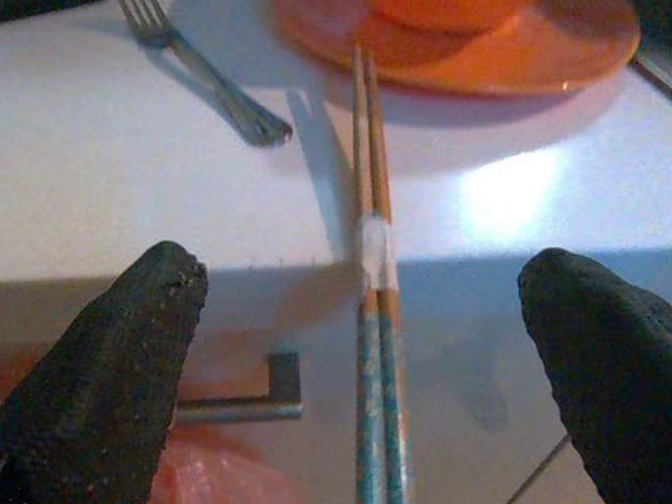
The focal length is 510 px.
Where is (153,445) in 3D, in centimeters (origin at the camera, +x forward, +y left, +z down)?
(7.5, 2.7, 2.9)

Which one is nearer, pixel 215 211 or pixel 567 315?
pixel 567 315

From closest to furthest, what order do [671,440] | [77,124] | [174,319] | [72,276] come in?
[671,440], [174,319], [72,276], [77,124]

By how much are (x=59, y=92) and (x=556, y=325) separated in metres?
0.271

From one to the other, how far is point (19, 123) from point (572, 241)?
0.847 ft

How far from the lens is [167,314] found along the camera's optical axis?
0.083 m

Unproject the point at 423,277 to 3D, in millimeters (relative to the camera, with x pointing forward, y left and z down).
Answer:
(191, -32, 10)

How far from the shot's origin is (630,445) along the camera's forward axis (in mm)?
71

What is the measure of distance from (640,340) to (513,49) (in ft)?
0.856

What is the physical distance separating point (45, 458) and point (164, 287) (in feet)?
0.107

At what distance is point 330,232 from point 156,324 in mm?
118

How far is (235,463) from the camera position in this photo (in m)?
0.259

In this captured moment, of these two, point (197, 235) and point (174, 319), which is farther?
point (197, 235)

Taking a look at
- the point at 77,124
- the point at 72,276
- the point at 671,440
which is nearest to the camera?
the point at 671,440

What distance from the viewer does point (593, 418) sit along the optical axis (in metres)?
0.079

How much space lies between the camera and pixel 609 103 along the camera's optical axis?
0.268 m

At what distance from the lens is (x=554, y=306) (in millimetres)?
91

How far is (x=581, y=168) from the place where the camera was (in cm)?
23.1

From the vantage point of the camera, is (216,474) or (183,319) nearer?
(183,319)

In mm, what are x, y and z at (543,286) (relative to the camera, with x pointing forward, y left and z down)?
(96, -38, 6)

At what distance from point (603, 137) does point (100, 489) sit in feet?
0.849

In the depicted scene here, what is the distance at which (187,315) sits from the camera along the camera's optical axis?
0.297 ft

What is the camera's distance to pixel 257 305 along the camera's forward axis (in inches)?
7.48
